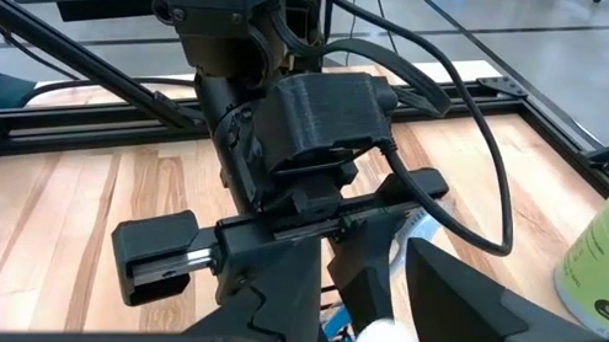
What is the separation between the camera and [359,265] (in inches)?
8.06

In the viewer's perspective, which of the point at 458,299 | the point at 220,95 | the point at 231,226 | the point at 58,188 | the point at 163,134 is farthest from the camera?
the point at 163,134

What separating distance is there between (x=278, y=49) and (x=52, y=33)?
0.339 metres

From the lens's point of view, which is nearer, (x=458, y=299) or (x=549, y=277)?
(x=458, y=299)

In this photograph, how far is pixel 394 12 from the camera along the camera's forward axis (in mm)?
3336

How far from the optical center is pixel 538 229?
43.5cm

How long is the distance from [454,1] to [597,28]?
48.36 inches

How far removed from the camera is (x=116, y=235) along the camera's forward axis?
6.59 inches

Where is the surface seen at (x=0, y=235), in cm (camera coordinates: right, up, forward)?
(-30.2, -6.4, 40.8)

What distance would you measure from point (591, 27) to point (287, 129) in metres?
4.211

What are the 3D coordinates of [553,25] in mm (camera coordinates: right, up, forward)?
(2143, 1258, 3349)

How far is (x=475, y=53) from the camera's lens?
2830 mm

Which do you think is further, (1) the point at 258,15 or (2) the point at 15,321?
(2) the point at 15,321

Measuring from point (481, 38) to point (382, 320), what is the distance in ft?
11.007

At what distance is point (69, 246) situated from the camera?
401 millimetres

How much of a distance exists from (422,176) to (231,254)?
117 mm

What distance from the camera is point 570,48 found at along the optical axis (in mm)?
2999

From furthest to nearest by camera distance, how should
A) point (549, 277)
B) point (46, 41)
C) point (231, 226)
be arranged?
point (46, 41) → point (549, 277) → point (231, 226)

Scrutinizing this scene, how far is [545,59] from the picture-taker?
283.9 cm

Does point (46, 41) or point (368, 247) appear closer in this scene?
point (368, 247)

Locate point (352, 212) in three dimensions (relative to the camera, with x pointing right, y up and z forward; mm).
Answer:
(26, -22, 214)

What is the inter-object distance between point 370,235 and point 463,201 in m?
0.307

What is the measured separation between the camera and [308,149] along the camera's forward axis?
0.161m
